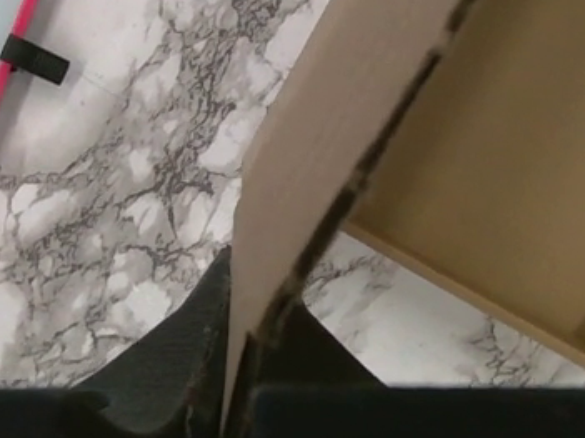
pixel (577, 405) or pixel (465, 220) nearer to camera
pixel (577, 405)
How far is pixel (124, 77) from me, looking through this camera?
35.0 centimetres
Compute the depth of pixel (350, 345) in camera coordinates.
34.4 centimetres
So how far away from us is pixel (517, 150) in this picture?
33.2 centimetres
